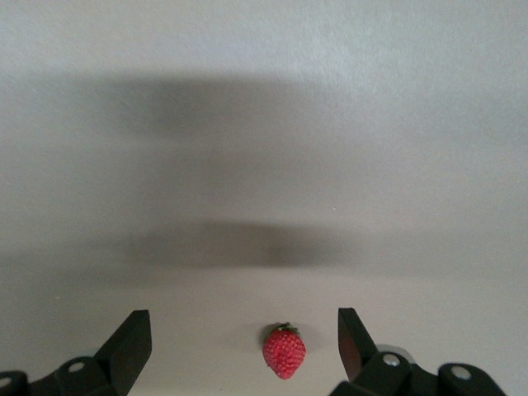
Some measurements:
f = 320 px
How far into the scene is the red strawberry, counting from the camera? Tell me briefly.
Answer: Roughly 228mm from the viewpoint.
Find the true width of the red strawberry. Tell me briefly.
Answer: Best guess: 30mm.
